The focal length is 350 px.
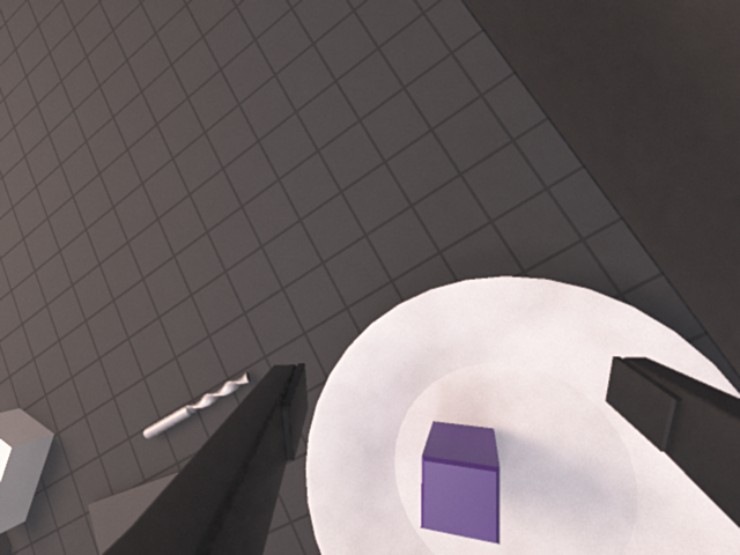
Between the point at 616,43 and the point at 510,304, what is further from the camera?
the point at 616,43

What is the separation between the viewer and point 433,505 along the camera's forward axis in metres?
0.141

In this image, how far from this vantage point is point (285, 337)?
8.60 inches

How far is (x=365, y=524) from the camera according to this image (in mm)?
185

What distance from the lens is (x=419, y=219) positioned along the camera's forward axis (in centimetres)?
19.9

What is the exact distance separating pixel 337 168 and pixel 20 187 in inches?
11.19

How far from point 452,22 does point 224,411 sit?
0.889 feet

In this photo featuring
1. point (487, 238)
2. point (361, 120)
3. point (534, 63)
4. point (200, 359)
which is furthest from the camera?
point (534, 63)

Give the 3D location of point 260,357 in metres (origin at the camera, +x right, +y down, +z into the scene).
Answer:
(-0.069, 0.051, 0.223)

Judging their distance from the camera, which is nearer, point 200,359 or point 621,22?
point 200,359

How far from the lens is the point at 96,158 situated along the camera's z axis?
27.2 cm

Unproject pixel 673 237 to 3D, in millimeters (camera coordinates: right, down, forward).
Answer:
(418, -55, 486)

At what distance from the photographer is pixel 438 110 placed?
19.9 centimetres

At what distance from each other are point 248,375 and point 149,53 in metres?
0.247

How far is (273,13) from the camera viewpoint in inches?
9.19

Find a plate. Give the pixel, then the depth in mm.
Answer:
(537,414), 173 mm

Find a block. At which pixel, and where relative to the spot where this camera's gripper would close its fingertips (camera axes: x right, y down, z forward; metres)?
(460, 481), offset (0.013, 0.053, 0.047)

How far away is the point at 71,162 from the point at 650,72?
54.8cm

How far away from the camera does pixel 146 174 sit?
25.7 centimetres
